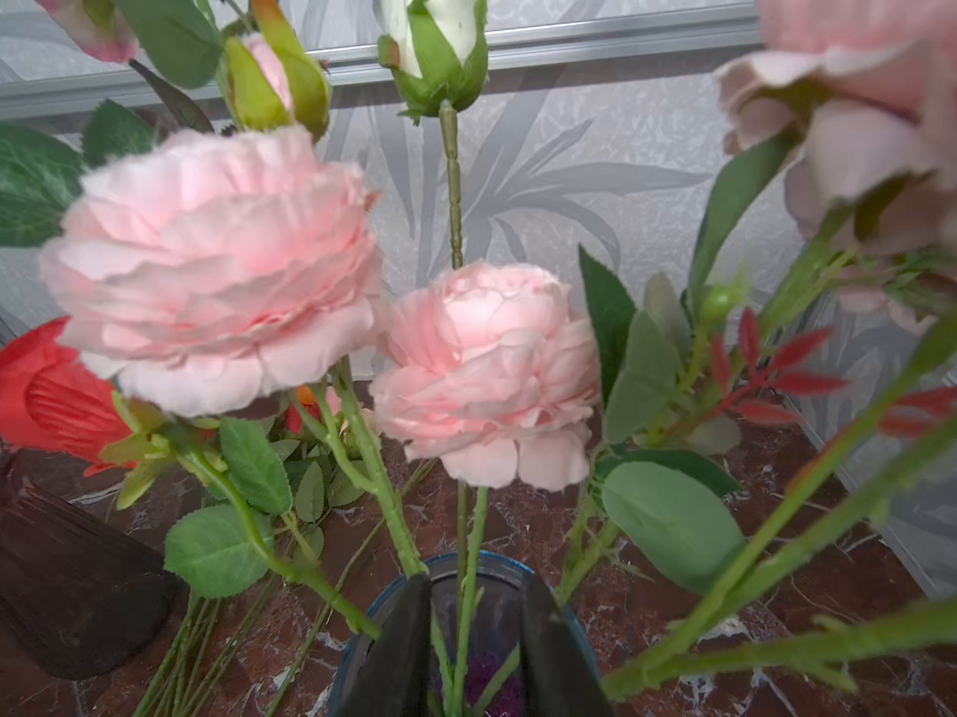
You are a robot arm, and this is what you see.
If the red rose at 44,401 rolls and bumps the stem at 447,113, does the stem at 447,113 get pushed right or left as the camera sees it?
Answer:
right
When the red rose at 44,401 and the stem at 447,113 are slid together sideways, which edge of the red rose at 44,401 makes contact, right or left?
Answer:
right
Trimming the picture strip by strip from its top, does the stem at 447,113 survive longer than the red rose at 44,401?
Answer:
no
